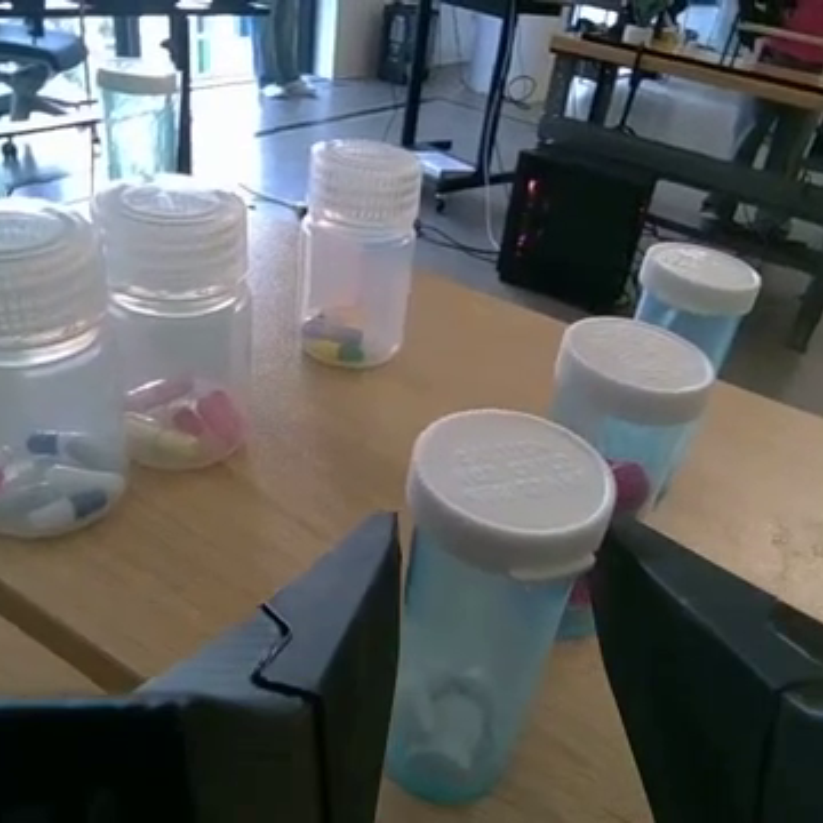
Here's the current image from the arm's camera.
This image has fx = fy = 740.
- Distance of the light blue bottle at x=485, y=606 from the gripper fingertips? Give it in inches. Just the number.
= 0.7
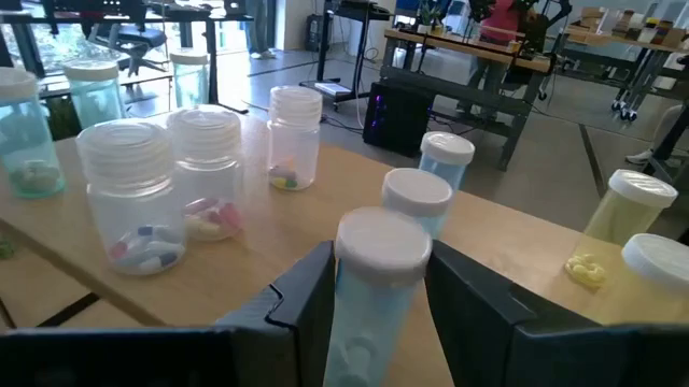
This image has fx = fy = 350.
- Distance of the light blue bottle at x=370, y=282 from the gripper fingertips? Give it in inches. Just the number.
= 0.9
